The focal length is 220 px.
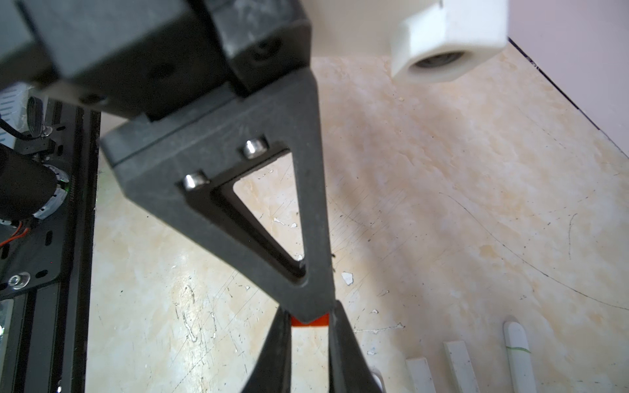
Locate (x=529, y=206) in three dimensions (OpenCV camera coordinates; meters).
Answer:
(0.282, 0.021, 0.279)

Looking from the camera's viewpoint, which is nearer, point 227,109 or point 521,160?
point 227,109

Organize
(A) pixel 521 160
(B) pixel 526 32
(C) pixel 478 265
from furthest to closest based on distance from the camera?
(B) pixel 526 32
(A) pixel 521 160
(C) pixel 478 265

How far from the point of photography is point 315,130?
6.8 cm

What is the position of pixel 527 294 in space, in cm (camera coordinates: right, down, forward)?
(24.0, 10.7, 23.8)

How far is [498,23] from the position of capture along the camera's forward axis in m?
0.067

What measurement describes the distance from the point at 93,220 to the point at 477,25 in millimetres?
367

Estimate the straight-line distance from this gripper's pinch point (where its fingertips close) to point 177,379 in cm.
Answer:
19.6

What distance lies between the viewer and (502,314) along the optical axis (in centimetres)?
23.0

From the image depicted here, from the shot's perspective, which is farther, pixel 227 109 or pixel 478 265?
pixel 478 265

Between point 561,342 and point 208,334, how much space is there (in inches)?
13.89

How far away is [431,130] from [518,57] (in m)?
0.249

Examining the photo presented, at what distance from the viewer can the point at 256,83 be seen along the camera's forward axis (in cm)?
6.0

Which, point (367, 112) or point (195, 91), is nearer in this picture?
point (195, 91)

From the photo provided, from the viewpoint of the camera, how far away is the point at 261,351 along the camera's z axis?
7.2 cm

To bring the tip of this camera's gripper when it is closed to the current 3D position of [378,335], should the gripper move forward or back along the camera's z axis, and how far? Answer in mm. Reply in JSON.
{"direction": "forward", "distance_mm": 125}

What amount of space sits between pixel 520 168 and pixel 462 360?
0.247m

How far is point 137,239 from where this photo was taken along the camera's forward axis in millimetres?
251

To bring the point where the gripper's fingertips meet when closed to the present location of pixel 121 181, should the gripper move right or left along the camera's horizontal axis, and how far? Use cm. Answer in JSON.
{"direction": "left", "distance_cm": 5.4}

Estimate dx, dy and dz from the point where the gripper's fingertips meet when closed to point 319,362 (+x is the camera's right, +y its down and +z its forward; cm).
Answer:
(1.1, 10.3, 11.5)

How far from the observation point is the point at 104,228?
255 millimetres

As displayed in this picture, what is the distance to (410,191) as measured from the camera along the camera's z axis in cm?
28.3

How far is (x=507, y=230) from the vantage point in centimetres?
26.6

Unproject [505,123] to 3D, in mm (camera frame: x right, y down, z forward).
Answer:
(301, -92, 331)

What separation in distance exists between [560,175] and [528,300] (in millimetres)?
177

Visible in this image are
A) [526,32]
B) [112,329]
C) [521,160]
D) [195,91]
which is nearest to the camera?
[195,91]

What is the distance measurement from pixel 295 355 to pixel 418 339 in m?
0.123
